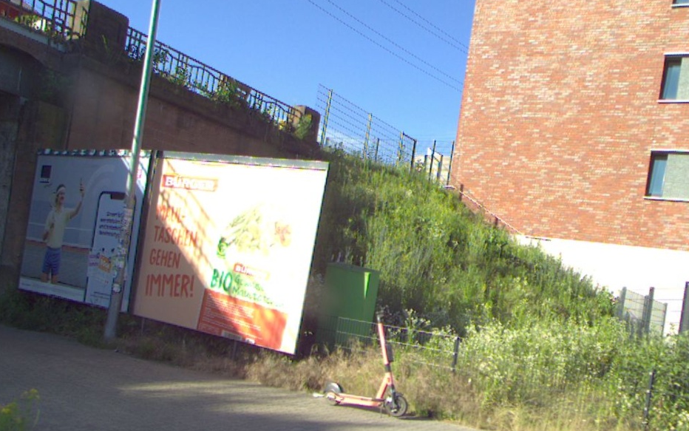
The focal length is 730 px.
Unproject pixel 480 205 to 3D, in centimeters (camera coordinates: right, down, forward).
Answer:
(492, -31, 2627)

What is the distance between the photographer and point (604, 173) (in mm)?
23960

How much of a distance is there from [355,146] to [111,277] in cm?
1274

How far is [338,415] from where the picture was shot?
8150 mm

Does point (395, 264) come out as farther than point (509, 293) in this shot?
No

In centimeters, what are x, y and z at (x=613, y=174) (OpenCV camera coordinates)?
(891, -131, 2376)

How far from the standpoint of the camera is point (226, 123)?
753 inches

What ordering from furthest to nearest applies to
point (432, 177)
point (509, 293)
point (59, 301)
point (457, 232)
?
point (432, 177), point (457, 232), point (509, 293), point (59, 301)

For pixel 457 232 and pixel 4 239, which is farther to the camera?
pixel 457 232

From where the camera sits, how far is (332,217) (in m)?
18.5

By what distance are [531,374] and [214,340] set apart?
203 inches

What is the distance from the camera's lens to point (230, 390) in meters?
9.03

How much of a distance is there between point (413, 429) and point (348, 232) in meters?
8.71

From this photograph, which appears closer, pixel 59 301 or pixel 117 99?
pixel 59 301

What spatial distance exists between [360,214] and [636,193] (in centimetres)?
1019

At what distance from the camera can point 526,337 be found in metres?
10.9

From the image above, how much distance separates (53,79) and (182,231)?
5.62m

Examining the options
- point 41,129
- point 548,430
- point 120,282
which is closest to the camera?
point 548,430

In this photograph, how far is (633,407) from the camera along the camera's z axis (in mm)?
8150

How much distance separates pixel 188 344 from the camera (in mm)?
11689

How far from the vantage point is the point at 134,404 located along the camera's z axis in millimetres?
7579

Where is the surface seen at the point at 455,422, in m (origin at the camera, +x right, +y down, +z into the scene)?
(1.31, 2.34, 8.30)

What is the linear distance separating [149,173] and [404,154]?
1673 cm
